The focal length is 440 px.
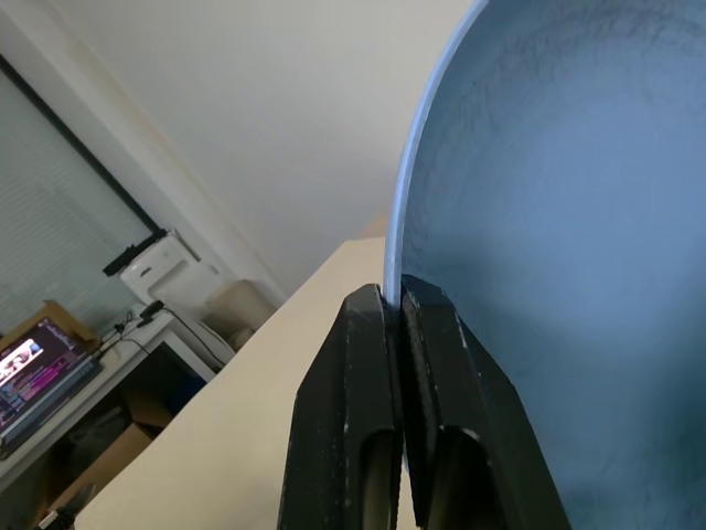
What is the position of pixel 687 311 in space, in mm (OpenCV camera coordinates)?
(103, 14, 130)

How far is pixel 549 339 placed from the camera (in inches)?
4.70

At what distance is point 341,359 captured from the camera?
0.230 feet

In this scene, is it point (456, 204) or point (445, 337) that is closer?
point (445, 337)

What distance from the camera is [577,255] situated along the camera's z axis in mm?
122

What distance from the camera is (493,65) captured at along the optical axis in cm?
10.8

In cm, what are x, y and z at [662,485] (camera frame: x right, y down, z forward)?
(8.9, 6.3, 12.3)

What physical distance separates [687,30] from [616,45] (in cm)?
2.5

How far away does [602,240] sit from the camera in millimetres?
124

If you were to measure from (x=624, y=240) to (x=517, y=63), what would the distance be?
0.060m

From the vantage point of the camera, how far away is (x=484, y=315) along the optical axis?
113 millimetres

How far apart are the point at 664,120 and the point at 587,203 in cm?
3.9

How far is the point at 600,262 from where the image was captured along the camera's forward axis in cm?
12.4

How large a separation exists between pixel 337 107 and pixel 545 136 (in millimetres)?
776

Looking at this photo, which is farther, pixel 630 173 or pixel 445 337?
pixel 630 173

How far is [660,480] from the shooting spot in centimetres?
12.3

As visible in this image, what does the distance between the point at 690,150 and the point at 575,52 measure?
0.165 feet

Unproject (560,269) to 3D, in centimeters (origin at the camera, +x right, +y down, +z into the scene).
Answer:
(6.0, 0.1, 12.1)

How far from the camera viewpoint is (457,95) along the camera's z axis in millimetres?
105

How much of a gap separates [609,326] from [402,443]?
0.091m
